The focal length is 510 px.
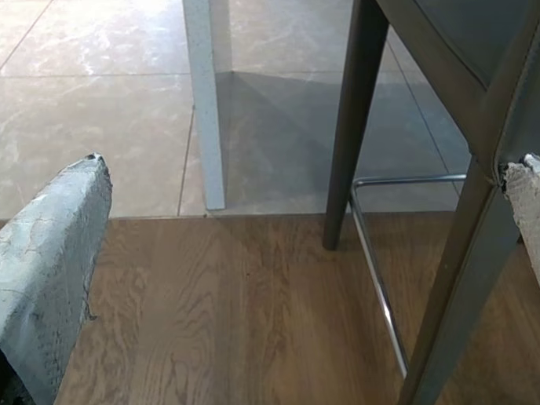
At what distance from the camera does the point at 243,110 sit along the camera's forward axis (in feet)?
4.41

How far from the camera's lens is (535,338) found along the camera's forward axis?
861 mm

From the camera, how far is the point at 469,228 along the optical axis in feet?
1.25

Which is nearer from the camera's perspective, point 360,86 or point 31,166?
point 360,86

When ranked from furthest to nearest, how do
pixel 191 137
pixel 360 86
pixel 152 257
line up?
pixel 191 137
pixel 152 257
pixel 360 86

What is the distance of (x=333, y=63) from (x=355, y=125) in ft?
2.62

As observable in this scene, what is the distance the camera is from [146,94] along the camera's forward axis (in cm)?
140.2

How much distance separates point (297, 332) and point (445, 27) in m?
0.59

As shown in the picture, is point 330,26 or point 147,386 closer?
point 147,386

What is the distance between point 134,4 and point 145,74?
1.689 ft

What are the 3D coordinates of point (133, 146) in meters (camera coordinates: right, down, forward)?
(-0.330, -0.135, 1.233)

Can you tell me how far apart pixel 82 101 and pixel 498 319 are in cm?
112.5

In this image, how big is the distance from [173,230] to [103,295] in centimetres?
19.3

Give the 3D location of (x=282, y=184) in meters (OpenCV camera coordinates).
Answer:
(0.026, -0.041, 1.138)

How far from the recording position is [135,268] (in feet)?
3.14

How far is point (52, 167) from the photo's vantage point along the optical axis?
3.852ft

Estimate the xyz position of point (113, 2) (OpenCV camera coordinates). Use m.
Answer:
(-0.572, -0.728, 1.850)

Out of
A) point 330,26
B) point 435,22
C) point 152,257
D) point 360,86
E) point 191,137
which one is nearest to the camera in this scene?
point 435,22

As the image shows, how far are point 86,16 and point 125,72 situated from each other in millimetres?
448

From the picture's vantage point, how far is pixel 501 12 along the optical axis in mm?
423

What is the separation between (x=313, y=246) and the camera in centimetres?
100.3

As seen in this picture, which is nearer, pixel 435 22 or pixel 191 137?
pixel 435 22

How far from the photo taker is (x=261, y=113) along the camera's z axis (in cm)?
133.8
